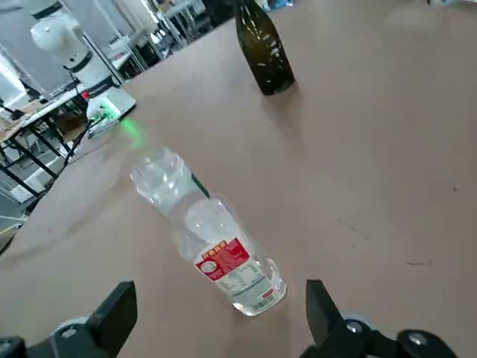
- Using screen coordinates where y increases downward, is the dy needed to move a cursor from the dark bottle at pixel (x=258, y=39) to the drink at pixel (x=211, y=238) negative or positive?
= positive
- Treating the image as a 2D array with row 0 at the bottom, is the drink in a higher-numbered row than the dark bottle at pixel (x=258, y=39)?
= no
